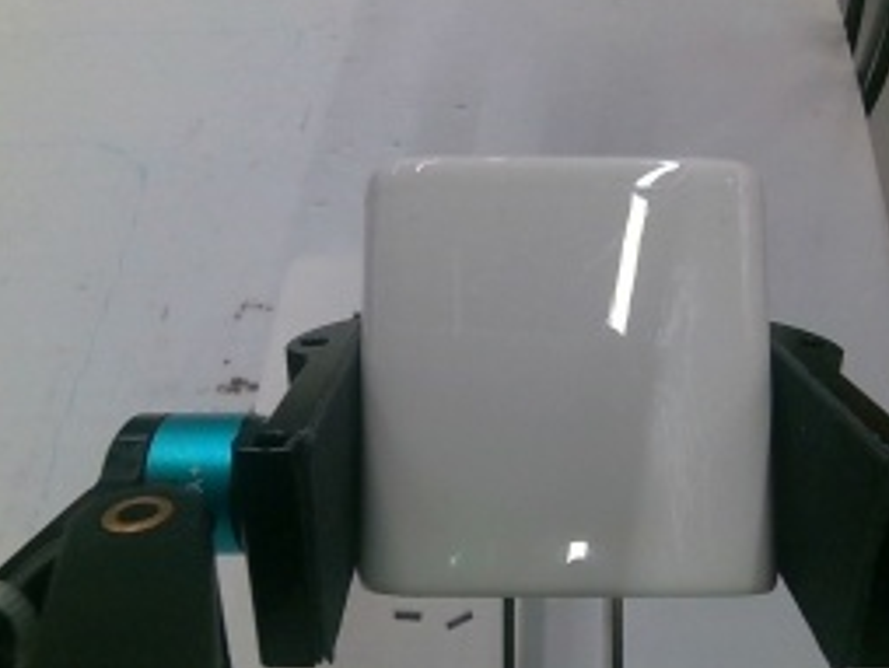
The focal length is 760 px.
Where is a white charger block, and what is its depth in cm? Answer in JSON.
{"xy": [565, 327], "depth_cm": 9.2}
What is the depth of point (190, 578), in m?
0.062
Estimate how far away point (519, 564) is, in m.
0.092
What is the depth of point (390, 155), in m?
0.319
